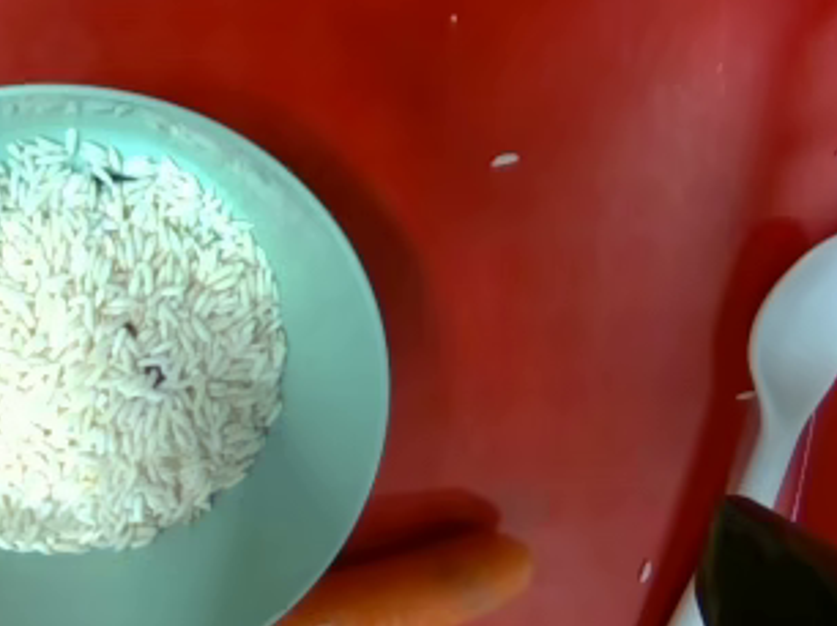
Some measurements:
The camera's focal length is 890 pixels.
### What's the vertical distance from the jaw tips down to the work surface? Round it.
11 cm

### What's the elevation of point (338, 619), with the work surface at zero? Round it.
2 cm

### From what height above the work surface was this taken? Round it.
20 cm

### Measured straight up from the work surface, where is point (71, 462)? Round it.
2 cm

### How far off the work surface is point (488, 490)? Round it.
0 cm

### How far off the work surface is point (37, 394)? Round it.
2 cm

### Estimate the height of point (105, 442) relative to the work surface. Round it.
2 cm

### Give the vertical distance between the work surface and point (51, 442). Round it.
2 cm

